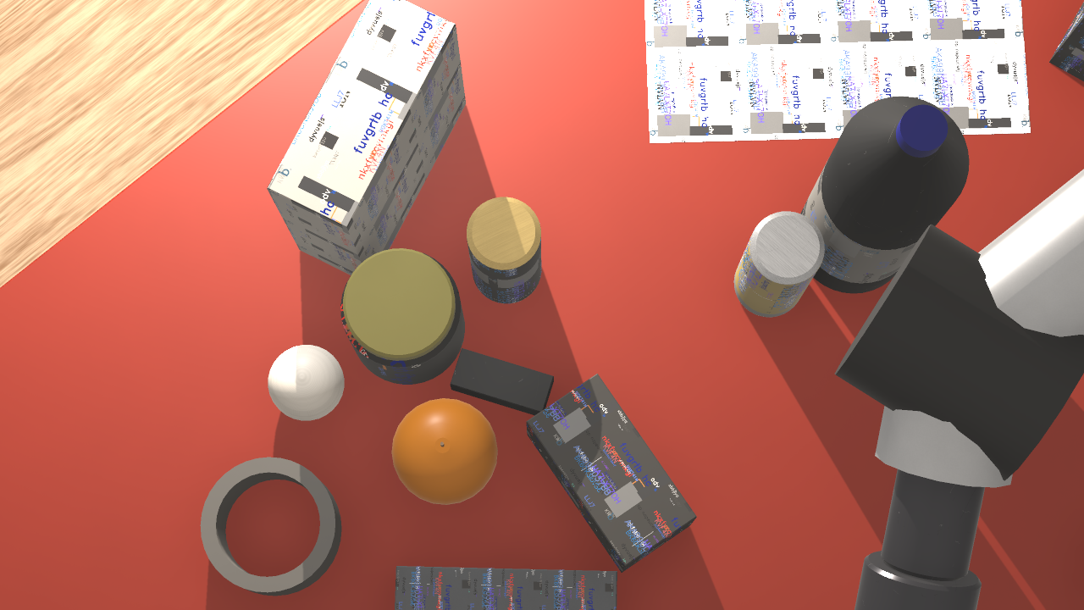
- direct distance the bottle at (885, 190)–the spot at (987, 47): 0.34 metres
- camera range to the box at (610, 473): 1.51 metres
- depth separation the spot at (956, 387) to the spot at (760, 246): 0.30 metres
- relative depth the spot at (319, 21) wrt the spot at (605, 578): 0.80 metres
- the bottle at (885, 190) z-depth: 1.36 metres
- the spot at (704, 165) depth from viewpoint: 1.63 metres
